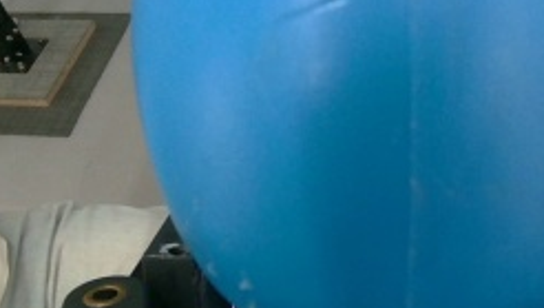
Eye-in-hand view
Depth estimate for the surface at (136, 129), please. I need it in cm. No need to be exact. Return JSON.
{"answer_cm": 138}
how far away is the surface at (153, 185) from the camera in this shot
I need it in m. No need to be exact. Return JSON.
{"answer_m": 1.24}
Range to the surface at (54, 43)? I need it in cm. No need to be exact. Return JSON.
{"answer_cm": 166}
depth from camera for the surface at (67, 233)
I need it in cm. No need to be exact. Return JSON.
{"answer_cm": 51}
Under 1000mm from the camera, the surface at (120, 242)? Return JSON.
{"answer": true}
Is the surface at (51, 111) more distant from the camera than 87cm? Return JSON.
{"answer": true}
